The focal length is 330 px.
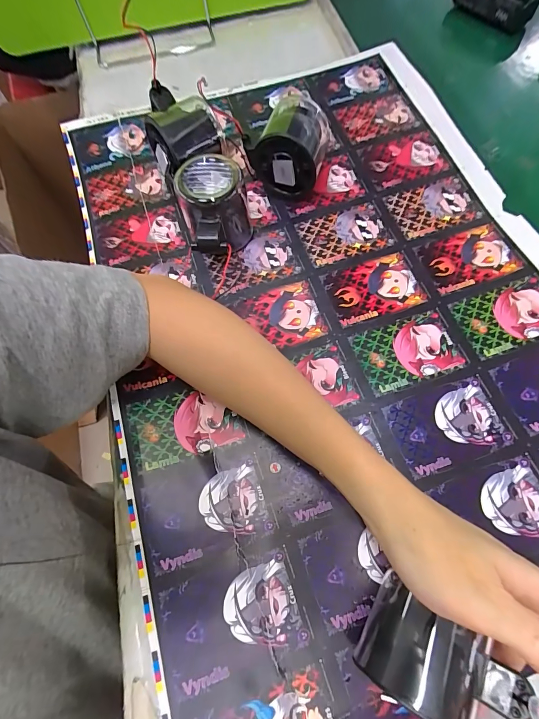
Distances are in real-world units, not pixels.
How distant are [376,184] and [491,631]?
14.43 inches

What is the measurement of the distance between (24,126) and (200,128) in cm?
89.2

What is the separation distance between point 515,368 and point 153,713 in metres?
0.33

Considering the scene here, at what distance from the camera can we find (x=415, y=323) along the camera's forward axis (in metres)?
0.27

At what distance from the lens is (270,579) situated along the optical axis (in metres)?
0.19

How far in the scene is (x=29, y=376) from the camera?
0.20m

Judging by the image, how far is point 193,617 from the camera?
0.594ft

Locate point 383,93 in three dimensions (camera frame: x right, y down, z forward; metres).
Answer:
(0.129, -0.285, 0.401)

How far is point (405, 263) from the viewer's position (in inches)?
11.88

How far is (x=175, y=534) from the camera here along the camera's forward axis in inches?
8.13

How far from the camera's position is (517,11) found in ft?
1.44

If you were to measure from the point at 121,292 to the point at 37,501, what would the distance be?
0.477ft

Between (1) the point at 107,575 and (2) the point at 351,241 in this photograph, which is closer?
(1) the point at 107,575

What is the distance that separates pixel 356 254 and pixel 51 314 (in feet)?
0.80

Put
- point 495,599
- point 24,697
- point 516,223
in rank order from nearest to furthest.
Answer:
point 495,599 < point 24,697 < point 516,223

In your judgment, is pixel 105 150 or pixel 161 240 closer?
pixel 161 240

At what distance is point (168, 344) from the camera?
0.23 meters

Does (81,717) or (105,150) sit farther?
(105,150)

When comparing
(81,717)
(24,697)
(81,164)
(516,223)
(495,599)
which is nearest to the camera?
(495,599)

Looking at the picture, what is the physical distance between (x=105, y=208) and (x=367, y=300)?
279 millimetres

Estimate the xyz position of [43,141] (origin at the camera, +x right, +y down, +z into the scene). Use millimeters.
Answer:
(-556, -527, 962)

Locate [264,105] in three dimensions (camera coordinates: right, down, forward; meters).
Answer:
(-0.002, -0.276, 0.416)

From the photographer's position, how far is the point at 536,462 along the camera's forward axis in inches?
8.23
